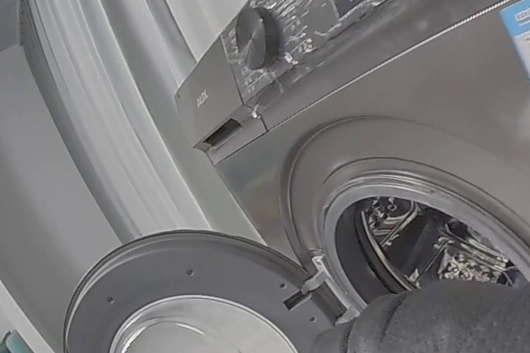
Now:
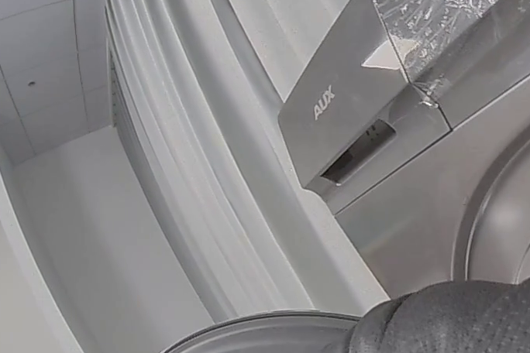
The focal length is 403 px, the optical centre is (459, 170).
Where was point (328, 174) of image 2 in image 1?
[207, 141]
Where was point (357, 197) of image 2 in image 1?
[225, 157]
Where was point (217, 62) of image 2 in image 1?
[129, 5]
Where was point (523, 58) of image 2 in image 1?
[294, 104]
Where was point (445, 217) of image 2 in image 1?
[272, 178]
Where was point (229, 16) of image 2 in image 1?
out of view
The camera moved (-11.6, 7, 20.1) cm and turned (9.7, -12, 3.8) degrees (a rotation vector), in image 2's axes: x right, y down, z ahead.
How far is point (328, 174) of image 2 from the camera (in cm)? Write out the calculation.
Match in image 1: (207, 141)
Lens distortion: too large to triangulate
Estimated depth ≈ 37.4 cm
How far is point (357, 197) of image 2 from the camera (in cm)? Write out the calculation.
Match in image 1: (225, 157)
Lens distortion: too large to triangulate
Estimated depth ≈ 36.3 cm
